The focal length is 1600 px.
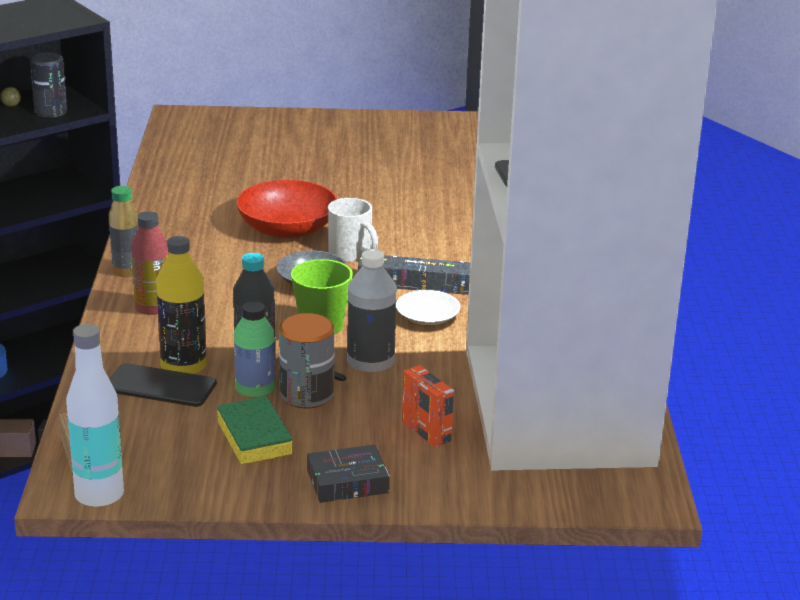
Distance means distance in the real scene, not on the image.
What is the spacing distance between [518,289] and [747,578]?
1.63 meters

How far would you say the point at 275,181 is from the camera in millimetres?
2674

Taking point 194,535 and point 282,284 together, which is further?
point 282,284

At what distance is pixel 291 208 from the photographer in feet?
8.77

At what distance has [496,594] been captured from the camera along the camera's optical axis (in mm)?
3255

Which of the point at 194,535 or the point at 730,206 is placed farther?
the point at 730,206

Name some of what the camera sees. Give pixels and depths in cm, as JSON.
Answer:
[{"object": "mug", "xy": [350, 228], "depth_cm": 250.4}, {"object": "bottle", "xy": [181, 310], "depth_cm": 217.2}]

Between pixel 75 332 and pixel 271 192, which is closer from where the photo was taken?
pixel 75 332

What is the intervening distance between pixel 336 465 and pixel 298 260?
573 mm

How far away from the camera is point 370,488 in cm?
198.0

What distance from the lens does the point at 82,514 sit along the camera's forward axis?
6.358 feet

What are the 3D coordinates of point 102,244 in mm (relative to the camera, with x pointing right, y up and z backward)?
(-661, 123, -3556)

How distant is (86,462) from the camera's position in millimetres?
1922

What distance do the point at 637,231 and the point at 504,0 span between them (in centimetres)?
36.4

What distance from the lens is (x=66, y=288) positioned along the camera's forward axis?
348.6 cm

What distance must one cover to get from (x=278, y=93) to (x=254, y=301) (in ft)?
9.73

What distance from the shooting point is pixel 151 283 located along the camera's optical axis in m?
2.34

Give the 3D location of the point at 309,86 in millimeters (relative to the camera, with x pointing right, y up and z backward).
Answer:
(-289, 681, -5102)
